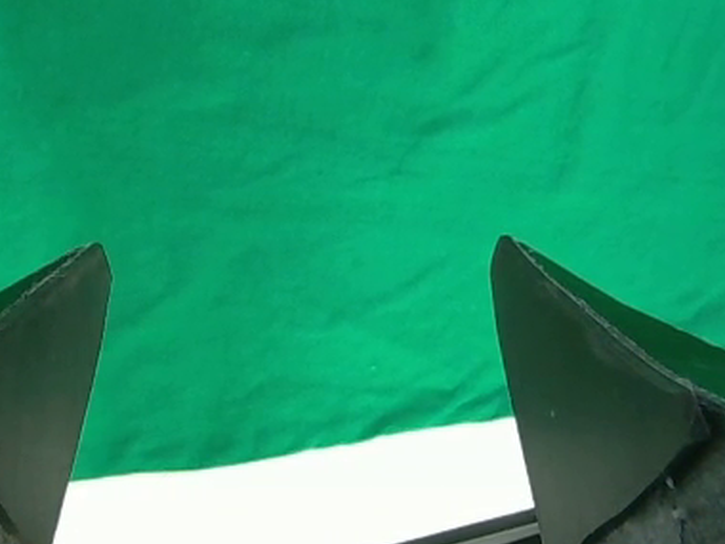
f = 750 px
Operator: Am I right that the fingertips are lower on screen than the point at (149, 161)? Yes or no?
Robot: Yes
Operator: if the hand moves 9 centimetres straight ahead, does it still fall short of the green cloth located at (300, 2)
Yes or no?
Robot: Yes
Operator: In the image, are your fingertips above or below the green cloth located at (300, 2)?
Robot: Below
